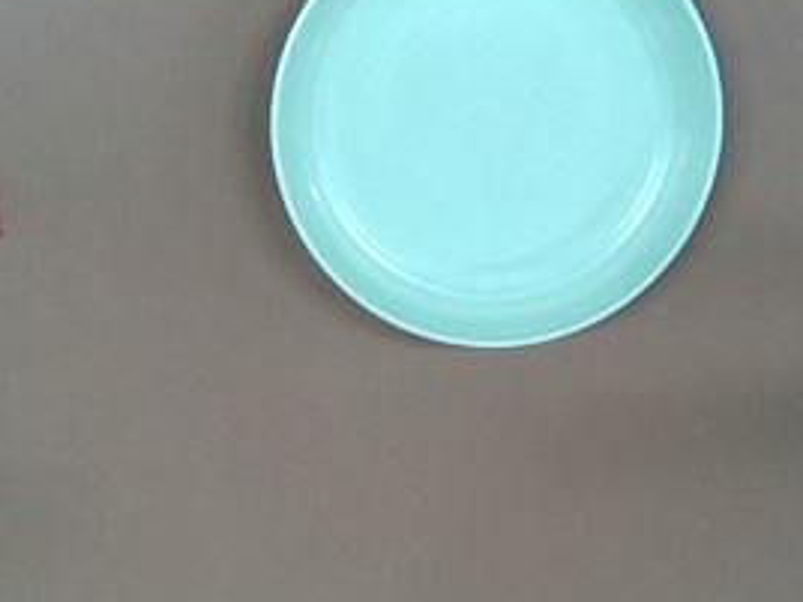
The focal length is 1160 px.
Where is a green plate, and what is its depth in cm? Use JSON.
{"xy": [495, 121], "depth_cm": 53.1}
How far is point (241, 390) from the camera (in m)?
0.569
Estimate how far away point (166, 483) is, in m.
0.581
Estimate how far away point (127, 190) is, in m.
0.545
